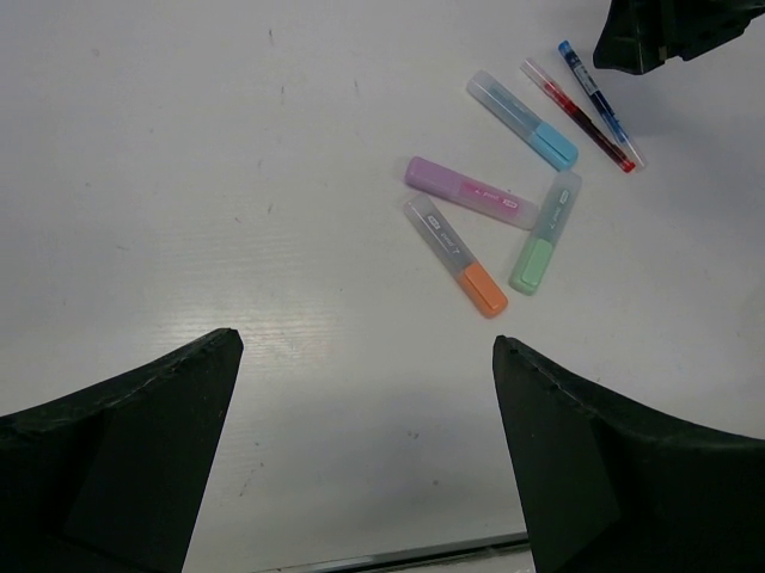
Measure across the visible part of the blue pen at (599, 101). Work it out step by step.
Physical span ≈ 13.9 cm
Endpoints: (561, 43), (642, 167)
Apparent span = √((642 − 561)² + (167 − 43)²) = 148 px
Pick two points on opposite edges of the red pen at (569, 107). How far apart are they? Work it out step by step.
Physical span ≈ 14.1 cm
Endpoints: (524, 62), (632, 170)
Apparent span = √((632 − 524)² + (170 − 62)²) = 153 px
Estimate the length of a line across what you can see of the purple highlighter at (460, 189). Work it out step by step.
Physical span ≈ 11.8 cm
Endpoints: (408, 169), (536, 219)
Apparent span = √((536 − 408)² + (219 − 169)²) = 137 px
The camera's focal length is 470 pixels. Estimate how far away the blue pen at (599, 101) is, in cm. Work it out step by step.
Depth = focal length × physical span / apparent span = 470 × 13.9 / 148 = 44.1 cm
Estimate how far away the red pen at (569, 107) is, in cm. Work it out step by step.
Depth = focal length × physical span / apparent span = 470 × 14.1 / 153 = 43.3 cm
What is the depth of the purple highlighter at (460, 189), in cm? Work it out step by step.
Depth = focal length × physical span / apparent span = 470 × 11.8 / 137 = 40.5 cm
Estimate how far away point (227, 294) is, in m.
0.360
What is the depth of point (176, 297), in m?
0.354
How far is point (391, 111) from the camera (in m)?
0.405
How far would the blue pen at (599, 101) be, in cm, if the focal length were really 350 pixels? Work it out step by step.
Depth = focal length × physical span / apparent span = 350 × 13.9 / 148 = 32.9 cm
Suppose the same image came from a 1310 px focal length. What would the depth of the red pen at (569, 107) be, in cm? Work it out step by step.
Depth = focal length × physical span / apparent span = 1310 × 14.1 / 153 = 120.7 cm
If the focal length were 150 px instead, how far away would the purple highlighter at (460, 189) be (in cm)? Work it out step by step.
Depth = focal length × physical span / apparent span = 150 × 11.8 / 137 = 12.9 cm
